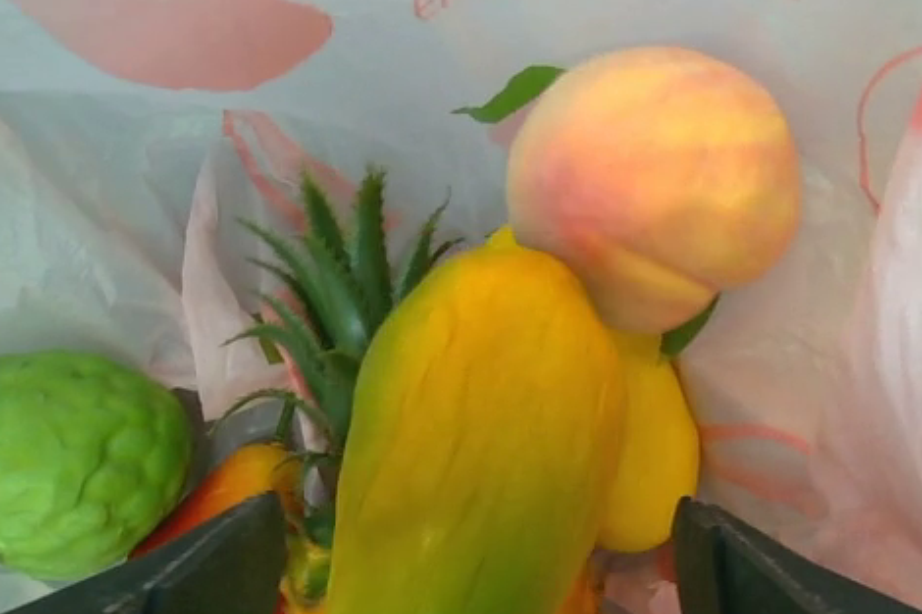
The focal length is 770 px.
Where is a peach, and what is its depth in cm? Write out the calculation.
Location: (656, 179)
Edges: (557, 79), (755, 278)
Apparent size = √((755 - 557)² + (278 - 79)²) = 281 px
Actual size ≈ 6.9 cm
Depth = focal length · actual size / apparent size = 770 · 6.9 / 281 = 18.9 cm
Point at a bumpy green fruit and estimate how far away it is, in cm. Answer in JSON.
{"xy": [57, 460], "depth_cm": 21.8}
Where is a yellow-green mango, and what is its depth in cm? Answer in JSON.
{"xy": [473, 405], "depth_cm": 15.8}
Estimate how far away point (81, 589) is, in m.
0.09
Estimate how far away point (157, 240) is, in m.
0.26
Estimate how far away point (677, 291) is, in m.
0.19
